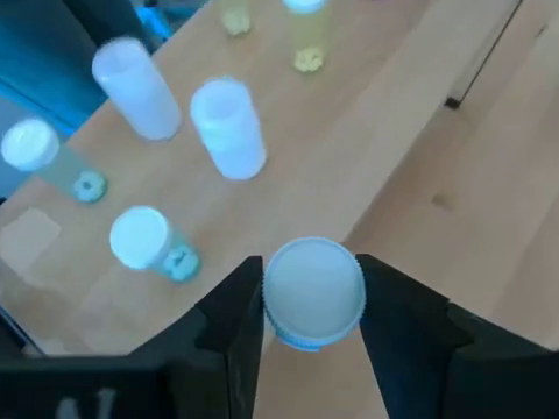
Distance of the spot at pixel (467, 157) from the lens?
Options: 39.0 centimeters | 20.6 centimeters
39.0 centimeters
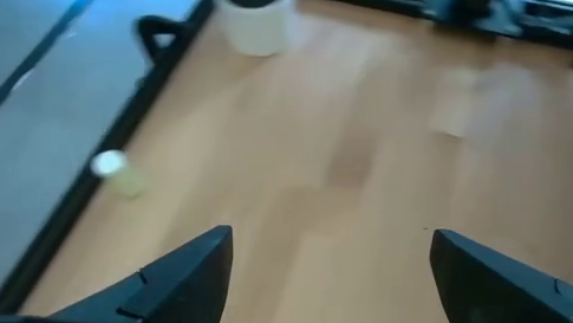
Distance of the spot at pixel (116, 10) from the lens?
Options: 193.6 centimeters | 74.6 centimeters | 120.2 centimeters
193.6 centimeters
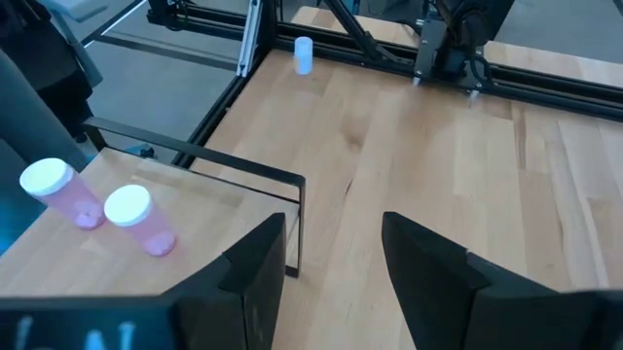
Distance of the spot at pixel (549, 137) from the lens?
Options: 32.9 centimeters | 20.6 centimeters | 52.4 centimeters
52.4 centimeters
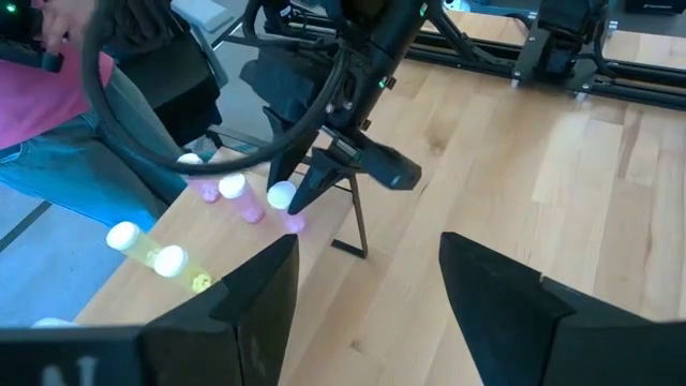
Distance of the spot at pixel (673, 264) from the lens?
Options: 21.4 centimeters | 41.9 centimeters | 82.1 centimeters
41.9 centimeters
